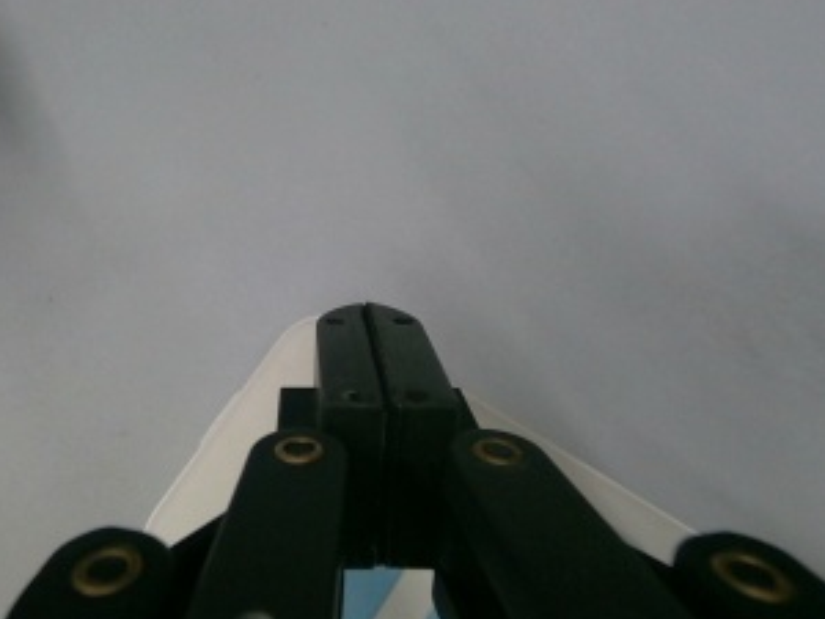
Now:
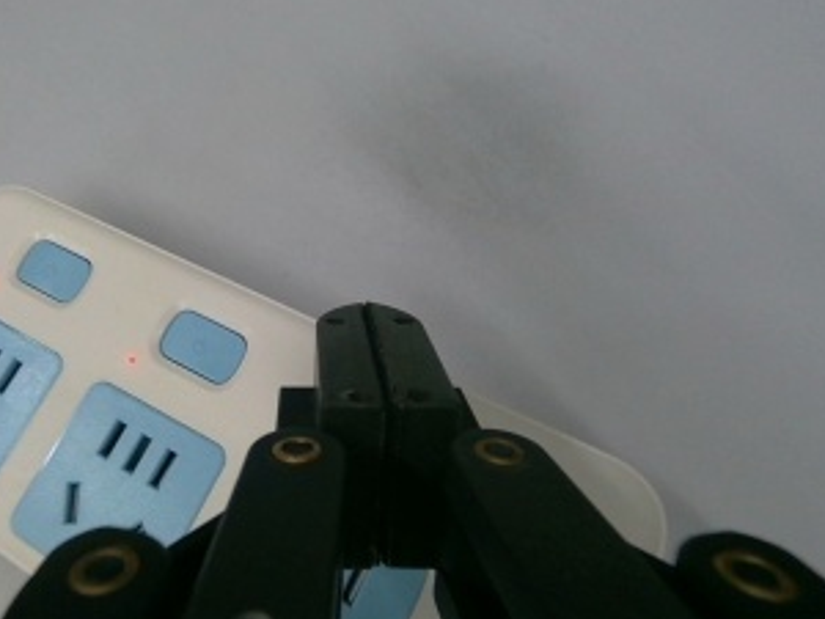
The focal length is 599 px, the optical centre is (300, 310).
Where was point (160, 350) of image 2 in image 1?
hidden
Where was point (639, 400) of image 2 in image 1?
out of view
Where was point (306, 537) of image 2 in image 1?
on the gripper
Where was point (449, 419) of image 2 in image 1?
on the gripper
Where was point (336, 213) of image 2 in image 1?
[673, 377]
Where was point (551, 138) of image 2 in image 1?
out of view
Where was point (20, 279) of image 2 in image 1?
hidden
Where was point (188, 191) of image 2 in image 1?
[489, 321]
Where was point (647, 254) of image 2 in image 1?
out of view
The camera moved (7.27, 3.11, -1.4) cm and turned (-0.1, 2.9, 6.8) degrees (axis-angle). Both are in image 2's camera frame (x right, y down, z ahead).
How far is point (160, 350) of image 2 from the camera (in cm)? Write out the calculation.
In image 1: hidden, so can't triangulate
Depth ≈ 12.3 cm
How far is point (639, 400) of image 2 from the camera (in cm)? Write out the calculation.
In image 1: out of view, so can't triangulate
Depth ≈ 13.0 cm
